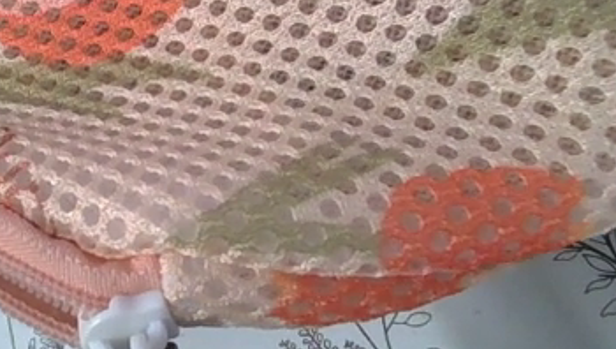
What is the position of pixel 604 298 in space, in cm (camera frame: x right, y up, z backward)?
(4.9, -2.1, -14.3)

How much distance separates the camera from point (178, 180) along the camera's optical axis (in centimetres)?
8.0

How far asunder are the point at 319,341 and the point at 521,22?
0.094 metres

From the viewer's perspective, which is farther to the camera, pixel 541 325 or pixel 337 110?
pixel 541 325

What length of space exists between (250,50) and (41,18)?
0.029 m

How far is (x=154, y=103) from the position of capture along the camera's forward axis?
0.088m

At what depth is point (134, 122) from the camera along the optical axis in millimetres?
88

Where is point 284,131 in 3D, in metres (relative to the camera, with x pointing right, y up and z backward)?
(-0.003, 0.005, -0.084)

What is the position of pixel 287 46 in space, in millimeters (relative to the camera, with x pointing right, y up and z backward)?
(-3, 15, -87)

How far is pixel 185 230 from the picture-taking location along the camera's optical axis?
7.7cm

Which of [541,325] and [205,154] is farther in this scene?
[541,325]

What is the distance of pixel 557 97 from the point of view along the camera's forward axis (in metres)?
0.081

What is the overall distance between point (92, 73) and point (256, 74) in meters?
0.021

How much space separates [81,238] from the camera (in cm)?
7.8

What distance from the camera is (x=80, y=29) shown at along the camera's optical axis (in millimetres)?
92

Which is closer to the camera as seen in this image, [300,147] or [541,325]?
[300,147]

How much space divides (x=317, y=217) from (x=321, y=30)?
0.021 meters

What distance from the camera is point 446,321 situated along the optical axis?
0.497 feet

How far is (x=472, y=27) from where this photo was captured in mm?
84

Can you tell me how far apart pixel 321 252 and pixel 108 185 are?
2.4 cm
